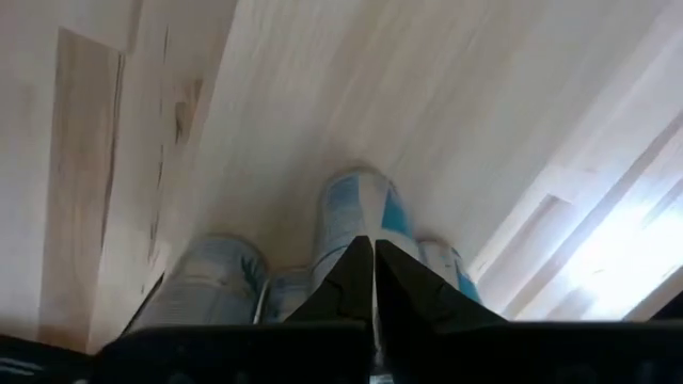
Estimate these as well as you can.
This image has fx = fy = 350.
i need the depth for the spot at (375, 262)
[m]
0.087 m
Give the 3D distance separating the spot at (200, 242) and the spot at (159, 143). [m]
0.081 m
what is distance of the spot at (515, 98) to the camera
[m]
0.192 m
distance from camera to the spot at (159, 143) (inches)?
9.6 in
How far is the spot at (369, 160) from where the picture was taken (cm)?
20.7 cm
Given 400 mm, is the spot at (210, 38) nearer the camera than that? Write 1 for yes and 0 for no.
1
